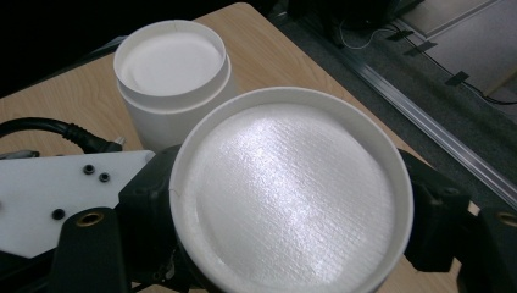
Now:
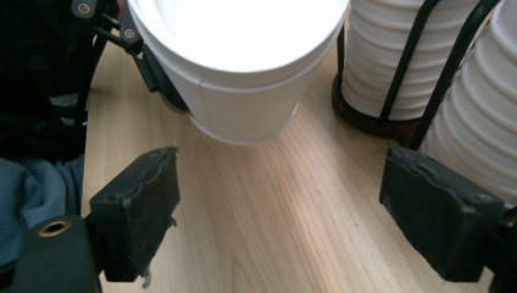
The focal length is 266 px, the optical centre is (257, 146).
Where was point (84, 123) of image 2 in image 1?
out of view
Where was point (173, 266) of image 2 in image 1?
out of view
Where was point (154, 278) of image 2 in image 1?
out of view
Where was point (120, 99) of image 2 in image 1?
out of view
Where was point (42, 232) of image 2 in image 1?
on the gripper
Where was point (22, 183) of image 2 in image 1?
out of view
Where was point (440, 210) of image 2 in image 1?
on the gripper
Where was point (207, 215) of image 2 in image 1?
out of view
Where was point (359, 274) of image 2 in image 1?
out of view
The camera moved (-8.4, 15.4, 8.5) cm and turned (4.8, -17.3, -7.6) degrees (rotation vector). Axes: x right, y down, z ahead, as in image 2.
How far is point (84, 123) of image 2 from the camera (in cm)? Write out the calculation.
Same point in image 1: out of view, so can't triangulate
Estimated depth ~ 33.0 cm
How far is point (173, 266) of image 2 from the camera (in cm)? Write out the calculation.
Same point in image 1: out of view, so can't triangulate
Estimated depth ~ 20.1 cm
